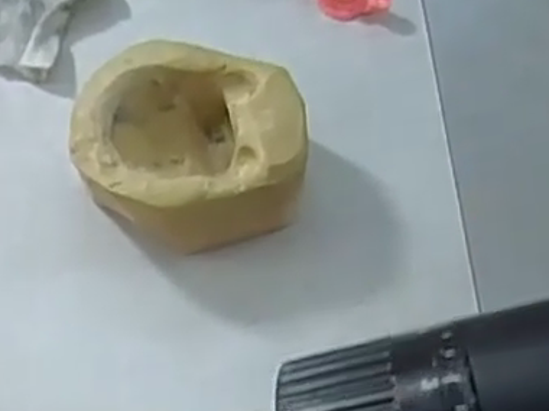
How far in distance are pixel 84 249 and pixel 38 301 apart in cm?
2.2

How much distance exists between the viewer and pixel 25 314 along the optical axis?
0.941 ft

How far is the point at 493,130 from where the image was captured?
32.1cm

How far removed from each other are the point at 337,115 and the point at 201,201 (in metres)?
0.08

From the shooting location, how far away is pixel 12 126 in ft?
1.04

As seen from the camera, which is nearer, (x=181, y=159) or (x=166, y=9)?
(x=181, y=159)

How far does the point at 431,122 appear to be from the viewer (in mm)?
326

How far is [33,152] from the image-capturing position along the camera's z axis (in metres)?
0.31

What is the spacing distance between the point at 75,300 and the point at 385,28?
148mm

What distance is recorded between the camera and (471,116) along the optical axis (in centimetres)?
32.6

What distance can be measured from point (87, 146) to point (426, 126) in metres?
0.12

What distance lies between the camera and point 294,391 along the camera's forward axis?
0.478ft

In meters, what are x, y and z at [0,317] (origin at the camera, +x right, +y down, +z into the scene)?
(-0.084, 0.034, 0.286)

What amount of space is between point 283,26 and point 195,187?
96 mm

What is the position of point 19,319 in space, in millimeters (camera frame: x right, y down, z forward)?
(-78, 35, 286)

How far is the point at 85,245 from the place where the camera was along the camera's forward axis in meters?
0.30

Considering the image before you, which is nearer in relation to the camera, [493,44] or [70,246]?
[70,246]

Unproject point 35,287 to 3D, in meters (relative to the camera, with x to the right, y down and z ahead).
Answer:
(-0.074, 0.025, 0.291)

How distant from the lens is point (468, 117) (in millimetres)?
326

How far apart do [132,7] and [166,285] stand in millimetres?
109

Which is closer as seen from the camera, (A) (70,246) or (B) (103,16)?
(A) (70,246)
